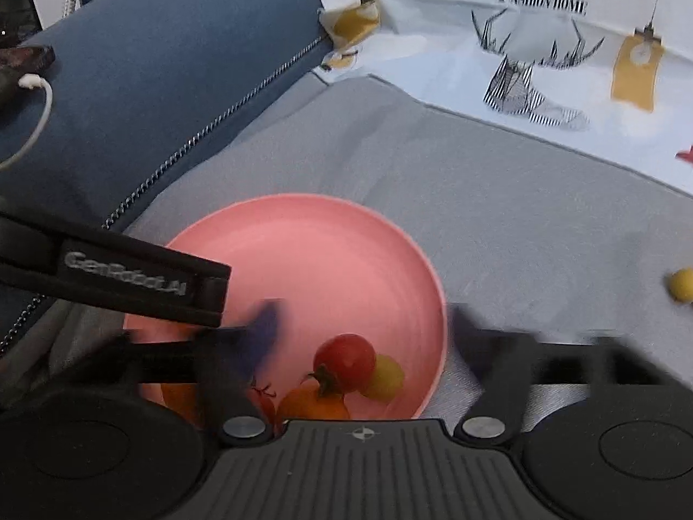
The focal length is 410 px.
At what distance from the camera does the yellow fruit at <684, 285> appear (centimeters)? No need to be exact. 23 centimeters.
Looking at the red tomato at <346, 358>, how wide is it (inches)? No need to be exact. 1 inch.
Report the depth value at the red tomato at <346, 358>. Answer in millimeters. 191 millimeters.
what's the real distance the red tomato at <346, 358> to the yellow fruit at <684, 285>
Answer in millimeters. 250 millimeters.
